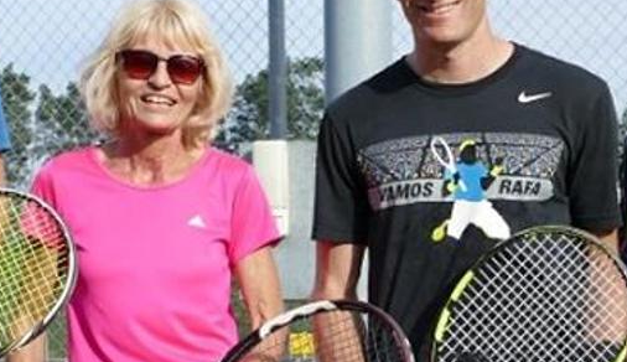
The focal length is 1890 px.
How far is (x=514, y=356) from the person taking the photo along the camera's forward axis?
3.43 meters

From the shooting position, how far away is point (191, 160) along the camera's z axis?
377 centimetres

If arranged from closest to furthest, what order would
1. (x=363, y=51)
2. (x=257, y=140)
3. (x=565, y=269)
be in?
(x=565, y=269)
(x=363, y=51)
(x=257, y=140)

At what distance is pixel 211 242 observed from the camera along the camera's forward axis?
3.66m

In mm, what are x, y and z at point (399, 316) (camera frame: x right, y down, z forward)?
(155, 245, 3426)

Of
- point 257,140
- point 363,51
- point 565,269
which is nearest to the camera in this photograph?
point 565,269

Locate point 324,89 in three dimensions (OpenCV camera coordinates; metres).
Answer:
(0.03, -0.23, 4.88)

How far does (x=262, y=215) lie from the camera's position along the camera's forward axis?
3738mm

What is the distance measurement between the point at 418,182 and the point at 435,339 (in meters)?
0.28

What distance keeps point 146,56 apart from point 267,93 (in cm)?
165

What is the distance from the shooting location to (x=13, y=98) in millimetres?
6321

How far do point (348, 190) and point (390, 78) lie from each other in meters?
0.22

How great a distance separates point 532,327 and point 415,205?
0.99 ft

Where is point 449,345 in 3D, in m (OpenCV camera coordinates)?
(0.24, 0.29, 3.39)

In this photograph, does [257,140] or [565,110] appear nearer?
[565,110]

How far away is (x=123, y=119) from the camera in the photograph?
12.3ft

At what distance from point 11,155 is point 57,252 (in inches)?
103

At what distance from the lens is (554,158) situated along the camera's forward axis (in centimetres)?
339

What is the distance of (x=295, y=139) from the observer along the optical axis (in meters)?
5.17

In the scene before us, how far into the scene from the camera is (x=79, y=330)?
369 centimetres

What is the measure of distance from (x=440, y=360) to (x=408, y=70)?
1.81ft

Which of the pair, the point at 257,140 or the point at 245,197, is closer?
the point at 245,197

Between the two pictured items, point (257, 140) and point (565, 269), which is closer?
point (565, 269)
